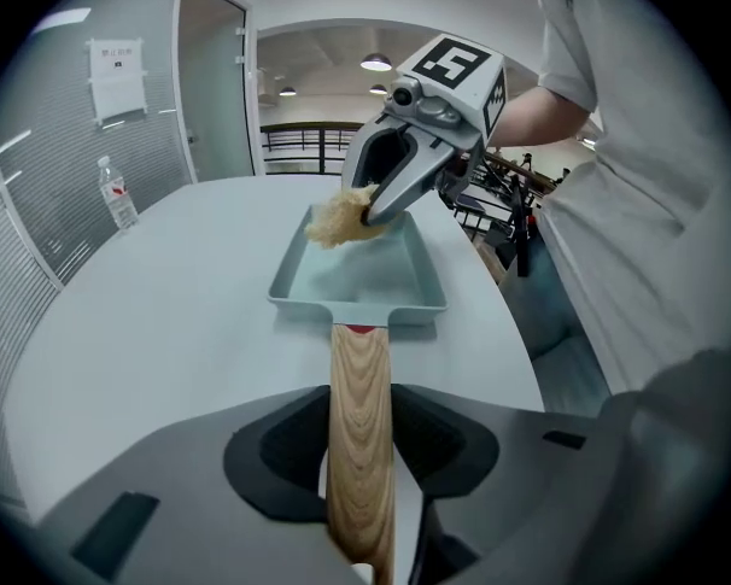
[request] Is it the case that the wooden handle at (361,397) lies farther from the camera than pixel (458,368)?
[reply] No
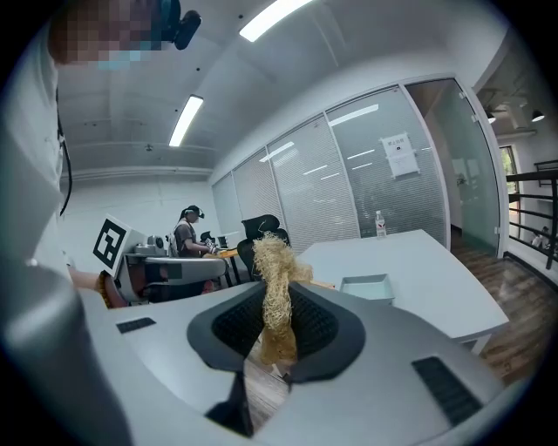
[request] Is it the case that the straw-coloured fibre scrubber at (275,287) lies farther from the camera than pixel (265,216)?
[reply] No
